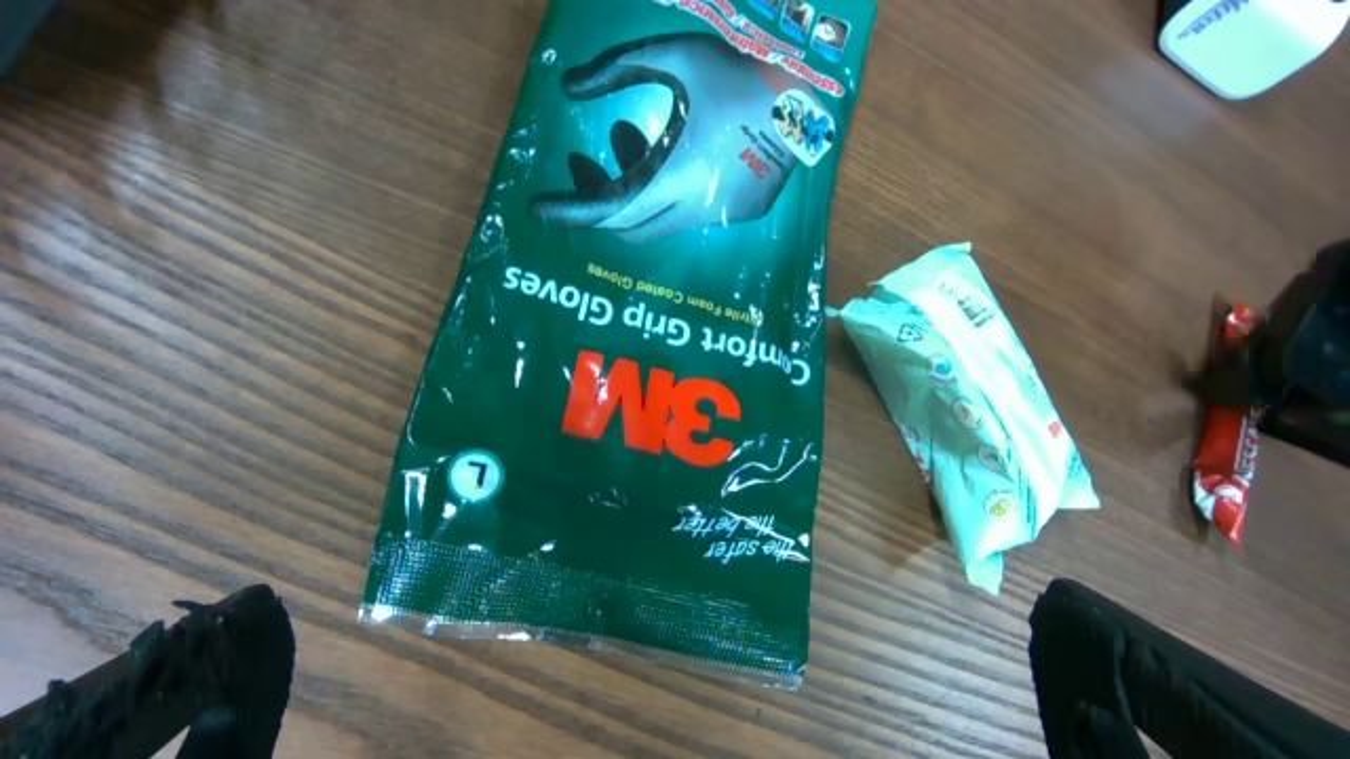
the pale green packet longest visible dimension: 11.1 centimetres
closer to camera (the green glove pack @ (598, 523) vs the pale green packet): The green glove pack
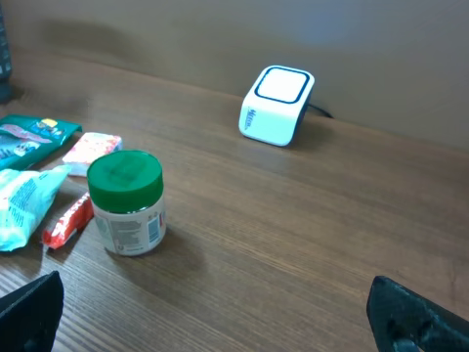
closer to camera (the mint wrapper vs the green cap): The green cap
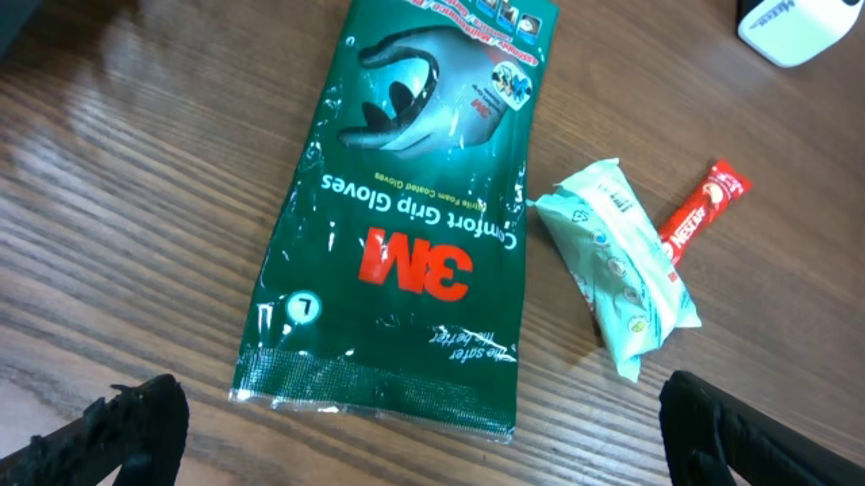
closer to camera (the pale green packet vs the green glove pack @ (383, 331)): The green glove pack
